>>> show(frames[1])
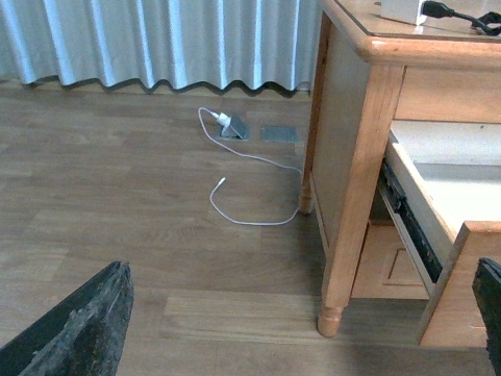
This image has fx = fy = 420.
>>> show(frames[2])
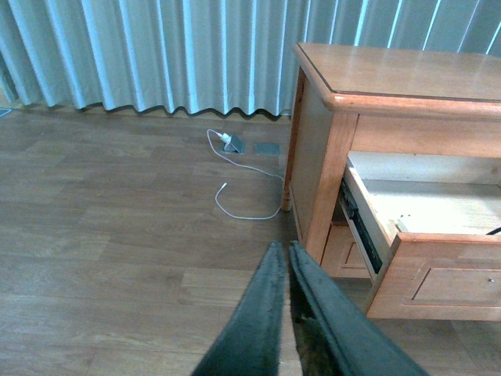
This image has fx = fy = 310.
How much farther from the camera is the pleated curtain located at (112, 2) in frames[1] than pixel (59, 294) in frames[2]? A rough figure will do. 30 inches
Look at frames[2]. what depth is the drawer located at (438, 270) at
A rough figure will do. 14 inches
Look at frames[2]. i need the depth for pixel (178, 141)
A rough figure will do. 56 inches
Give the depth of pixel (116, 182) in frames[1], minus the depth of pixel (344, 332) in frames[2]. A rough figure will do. 41 inches
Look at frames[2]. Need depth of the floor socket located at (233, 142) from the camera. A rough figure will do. 55 inches
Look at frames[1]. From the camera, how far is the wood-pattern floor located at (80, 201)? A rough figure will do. 41 inches
